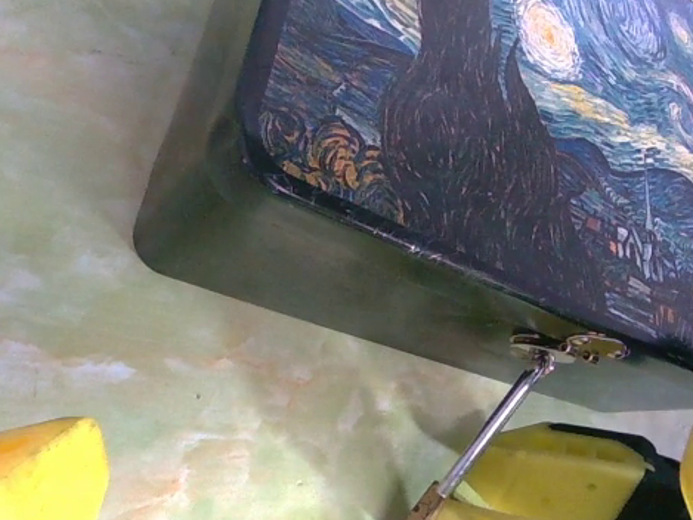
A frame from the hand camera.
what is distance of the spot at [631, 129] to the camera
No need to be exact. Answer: About 8 inches.
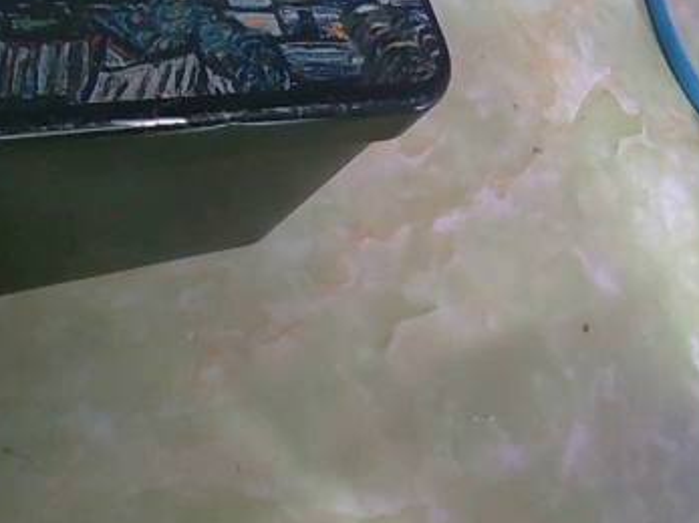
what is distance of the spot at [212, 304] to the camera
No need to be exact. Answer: About 9 inches.
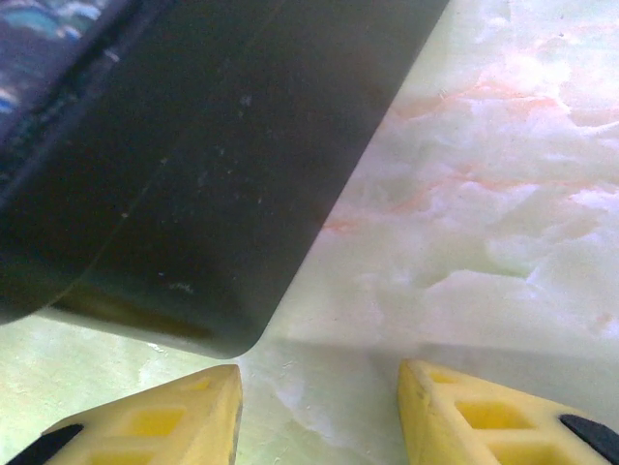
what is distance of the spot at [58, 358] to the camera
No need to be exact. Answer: About 5 inches.
